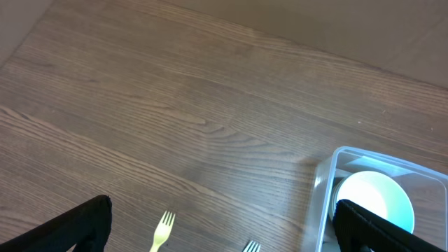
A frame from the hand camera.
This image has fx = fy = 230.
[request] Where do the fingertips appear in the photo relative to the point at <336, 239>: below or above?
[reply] above
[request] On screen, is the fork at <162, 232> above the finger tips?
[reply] no
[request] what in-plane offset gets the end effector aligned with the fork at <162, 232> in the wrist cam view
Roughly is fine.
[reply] 109 millimeters to the left / 268 millimeters down
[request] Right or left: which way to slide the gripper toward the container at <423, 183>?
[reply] right
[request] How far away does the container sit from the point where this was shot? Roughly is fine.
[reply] roughly 362 millimeters
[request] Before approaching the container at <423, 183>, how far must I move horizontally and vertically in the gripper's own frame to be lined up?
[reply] 320 millimeters to the right / 169 millimeters down
